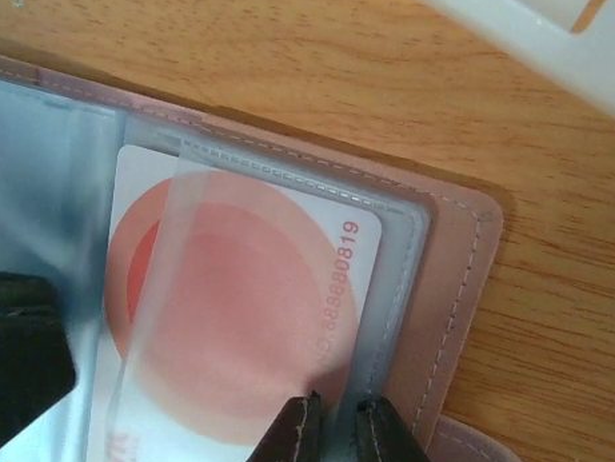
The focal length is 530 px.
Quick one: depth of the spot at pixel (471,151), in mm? 85
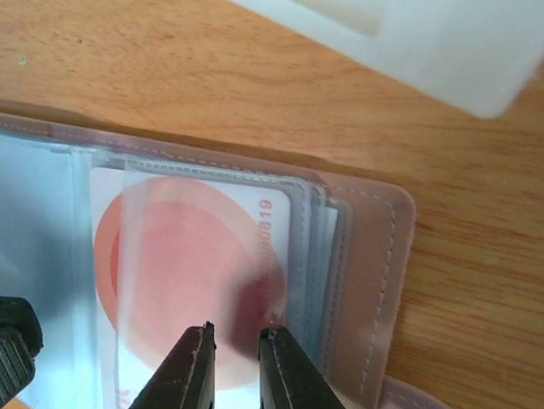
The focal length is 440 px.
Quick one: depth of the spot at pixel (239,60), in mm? 95
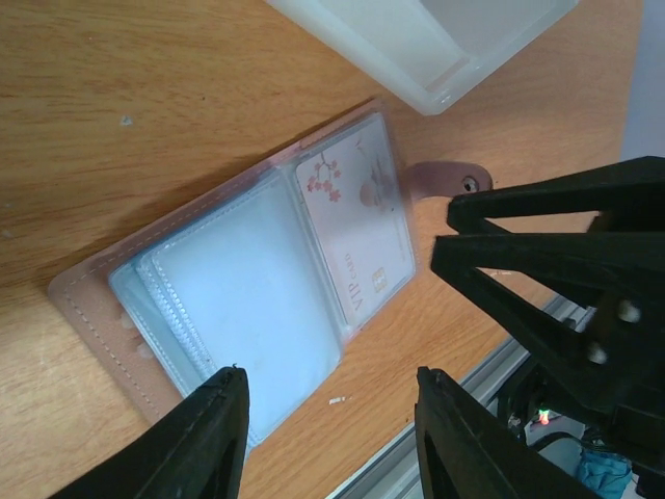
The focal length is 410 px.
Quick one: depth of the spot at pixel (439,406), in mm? 80
